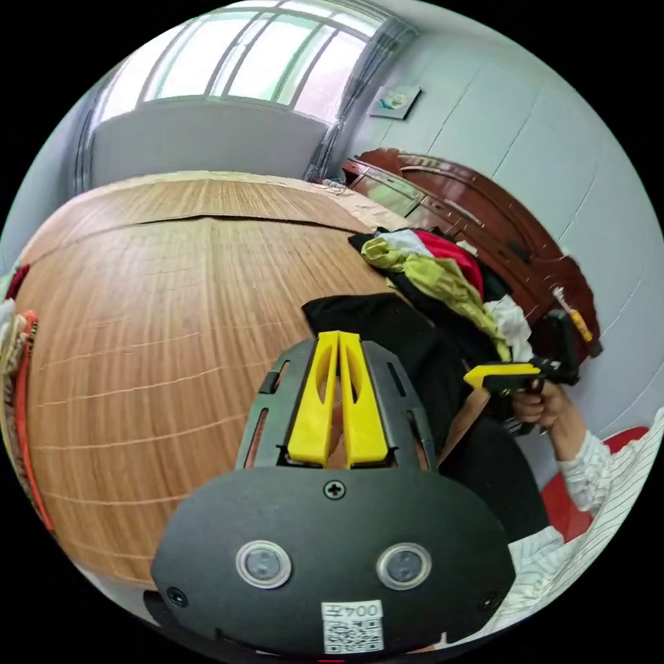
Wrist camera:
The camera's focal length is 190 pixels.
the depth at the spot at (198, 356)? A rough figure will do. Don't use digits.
Ten inches.
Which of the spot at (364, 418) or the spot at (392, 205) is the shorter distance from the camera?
The spot at (364, 418).
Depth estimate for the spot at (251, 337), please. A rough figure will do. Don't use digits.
Twelve inches.
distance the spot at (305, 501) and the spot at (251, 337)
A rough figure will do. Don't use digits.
Eleven inches.
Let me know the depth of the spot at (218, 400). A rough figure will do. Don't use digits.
Nine inches.
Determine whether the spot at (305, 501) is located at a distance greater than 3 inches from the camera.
No.
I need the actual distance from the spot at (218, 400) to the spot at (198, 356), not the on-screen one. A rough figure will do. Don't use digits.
Three inches.
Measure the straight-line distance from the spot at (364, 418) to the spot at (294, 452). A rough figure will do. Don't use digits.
One inch.
